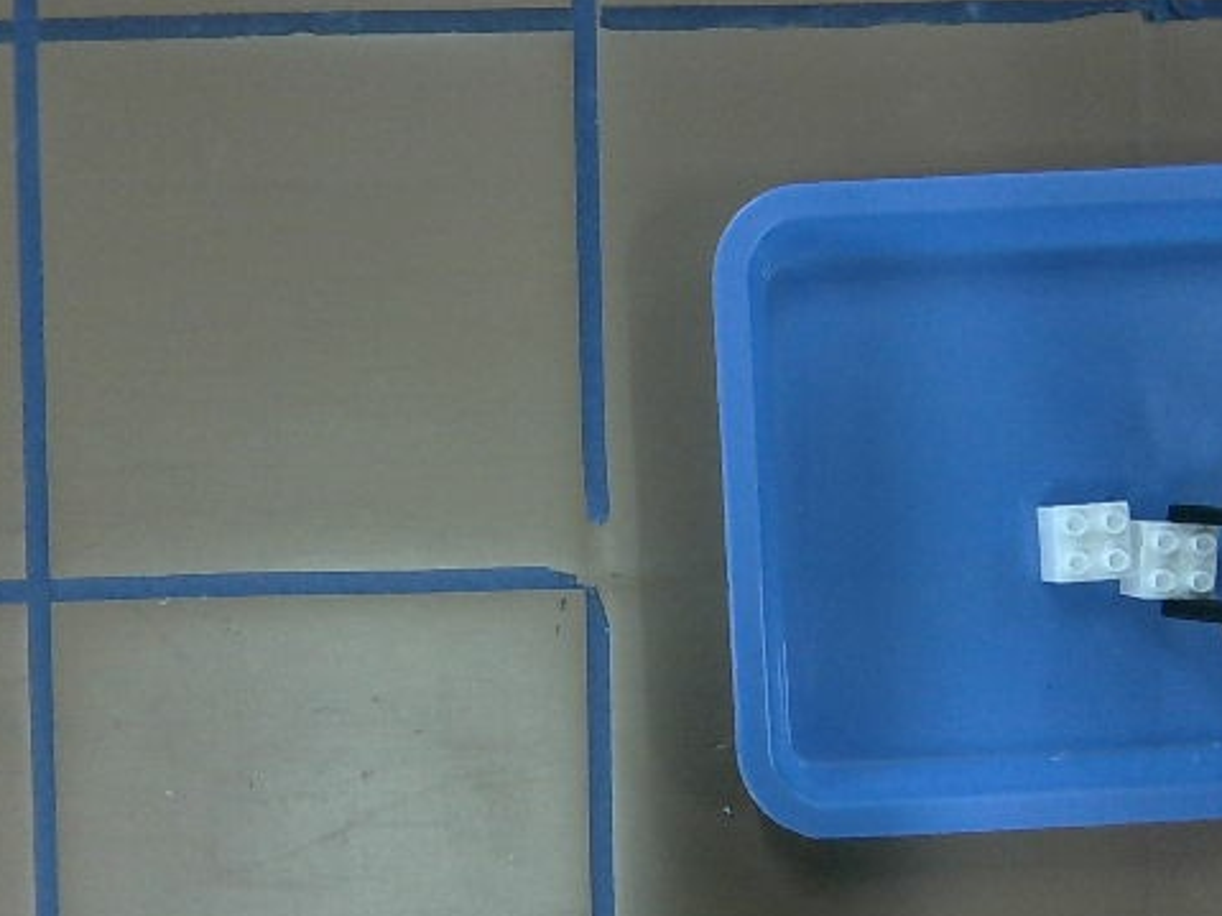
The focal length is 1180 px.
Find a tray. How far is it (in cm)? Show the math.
Pixel: (955, 353)
Opposite edges: (1079, 174), (1109, 821)
Apparent size = √((1109 - 1079)² + (821 - 174)²) = 648 px
Actual size ≈ 26.2 cm
Depth = focal length · actual size / apparent size = 1180 · 26.2 / 648 = 47.7 cm
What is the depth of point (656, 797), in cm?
51.2
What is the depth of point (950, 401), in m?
0.510
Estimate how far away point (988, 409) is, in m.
0.510
